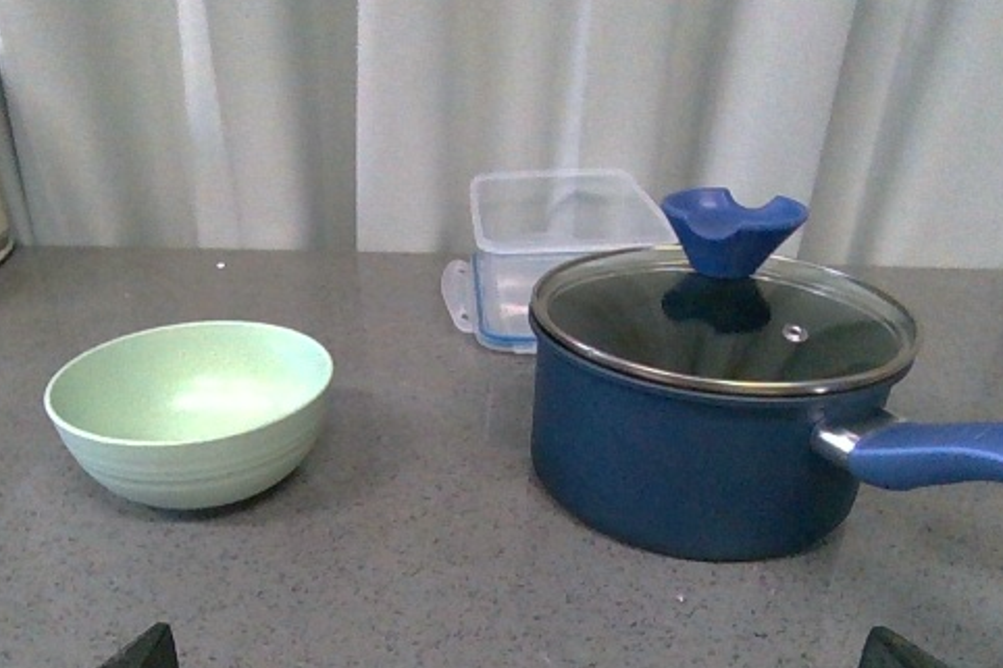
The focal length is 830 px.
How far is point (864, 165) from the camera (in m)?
0.69
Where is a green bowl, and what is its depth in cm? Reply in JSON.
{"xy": [188, 413], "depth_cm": 44.5}
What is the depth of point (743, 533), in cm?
34.2
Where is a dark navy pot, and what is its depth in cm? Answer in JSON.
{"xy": [723, 398], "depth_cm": 30.3}
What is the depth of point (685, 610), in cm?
32.8
